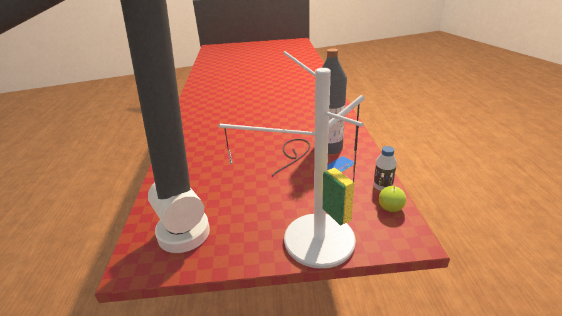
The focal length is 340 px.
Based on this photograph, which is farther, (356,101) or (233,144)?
(233,144)

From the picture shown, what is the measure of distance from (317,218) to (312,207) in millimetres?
148

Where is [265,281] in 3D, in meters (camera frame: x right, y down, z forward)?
(-0.031, 0.252, 0.697)

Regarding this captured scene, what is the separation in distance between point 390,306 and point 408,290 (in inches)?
4.40

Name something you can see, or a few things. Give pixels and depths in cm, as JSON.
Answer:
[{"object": "card", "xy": [340, 163], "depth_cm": 102.0}, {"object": "bottle", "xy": [385, 168], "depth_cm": 86.7}, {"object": "sponge", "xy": [337, 195], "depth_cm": 58.9}]

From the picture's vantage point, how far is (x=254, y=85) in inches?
63.38

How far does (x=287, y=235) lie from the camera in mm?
766

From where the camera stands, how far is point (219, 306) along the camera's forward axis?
1.338 meters

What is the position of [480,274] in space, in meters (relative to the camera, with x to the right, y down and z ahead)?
(0.822, 0.481, 1.406)

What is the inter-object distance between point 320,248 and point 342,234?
0.213 ft

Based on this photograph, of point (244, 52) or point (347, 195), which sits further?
point (244, 52)

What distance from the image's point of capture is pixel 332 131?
3.366ft

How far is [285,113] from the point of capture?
1334mm

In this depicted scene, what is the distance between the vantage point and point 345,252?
71.6 cm

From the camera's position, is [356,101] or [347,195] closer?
[347,195]

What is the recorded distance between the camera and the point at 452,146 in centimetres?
225.3

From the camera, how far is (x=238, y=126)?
0.521 meters

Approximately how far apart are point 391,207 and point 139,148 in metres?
2.054
